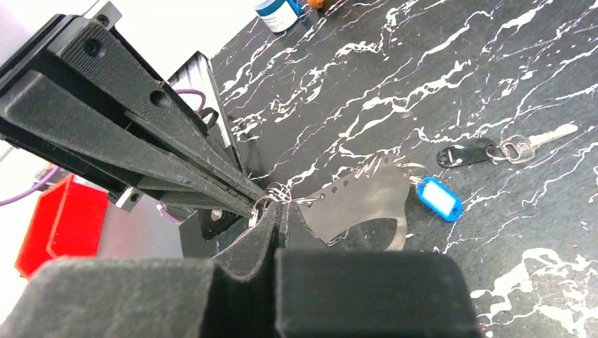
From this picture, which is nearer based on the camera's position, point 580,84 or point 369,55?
point 580,84

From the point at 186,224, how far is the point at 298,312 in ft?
1.47

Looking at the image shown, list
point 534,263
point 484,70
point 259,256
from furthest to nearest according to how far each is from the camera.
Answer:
point 484,70
point 534,263
point 259,256

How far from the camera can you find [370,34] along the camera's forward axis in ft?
1.31

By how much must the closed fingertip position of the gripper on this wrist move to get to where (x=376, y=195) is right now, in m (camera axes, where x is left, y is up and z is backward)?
(-0.080, -0.004, -0.140)

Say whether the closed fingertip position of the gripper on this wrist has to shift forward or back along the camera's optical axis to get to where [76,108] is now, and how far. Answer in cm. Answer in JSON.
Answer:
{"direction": "back", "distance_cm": 2.0}

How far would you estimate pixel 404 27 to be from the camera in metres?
0.37

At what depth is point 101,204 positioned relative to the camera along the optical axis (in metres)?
0.58

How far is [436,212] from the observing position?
255 millimetres

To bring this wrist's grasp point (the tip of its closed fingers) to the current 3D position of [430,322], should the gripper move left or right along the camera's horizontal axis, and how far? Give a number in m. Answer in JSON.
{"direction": "right", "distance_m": 0.021}

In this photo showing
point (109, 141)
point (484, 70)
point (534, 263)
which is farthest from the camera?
point (484, 70)

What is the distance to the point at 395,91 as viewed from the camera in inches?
13.49

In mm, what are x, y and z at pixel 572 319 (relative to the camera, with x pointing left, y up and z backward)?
(-178, -96, -198)

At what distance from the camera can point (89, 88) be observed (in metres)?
0.14

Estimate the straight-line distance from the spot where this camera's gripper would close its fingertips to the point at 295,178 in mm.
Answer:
222

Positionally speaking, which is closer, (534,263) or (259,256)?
(259,256)

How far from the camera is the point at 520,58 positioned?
28.4cm

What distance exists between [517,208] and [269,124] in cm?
30.6

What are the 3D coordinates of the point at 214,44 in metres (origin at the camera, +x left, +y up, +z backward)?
(0.174, 0.260, -0.620)

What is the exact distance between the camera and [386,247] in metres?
0.28

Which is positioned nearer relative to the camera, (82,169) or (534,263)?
(82,169)

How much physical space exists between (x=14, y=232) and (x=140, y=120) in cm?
94.1

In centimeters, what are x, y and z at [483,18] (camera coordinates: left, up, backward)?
(-19.5, 16.3, -32.0)

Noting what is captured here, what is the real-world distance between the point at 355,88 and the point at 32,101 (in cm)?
31.9

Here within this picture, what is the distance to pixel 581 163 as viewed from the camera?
22.8 cm

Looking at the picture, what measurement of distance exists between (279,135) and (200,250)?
0.19 meters

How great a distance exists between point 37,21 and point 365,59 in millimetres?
512
